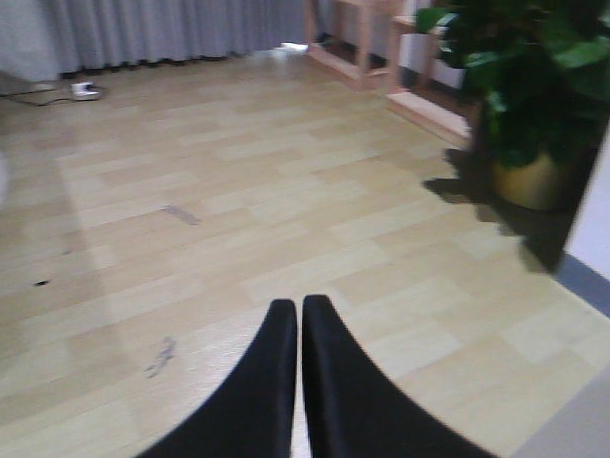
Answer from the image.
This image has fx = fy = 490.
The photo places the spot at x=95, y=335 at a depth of 1.32 m.
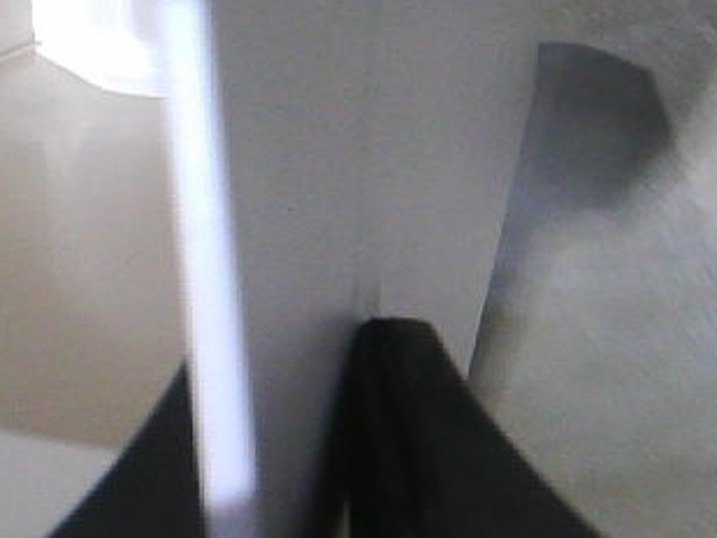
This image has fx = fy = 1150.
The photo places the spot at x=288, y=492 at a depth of 0.09 m.
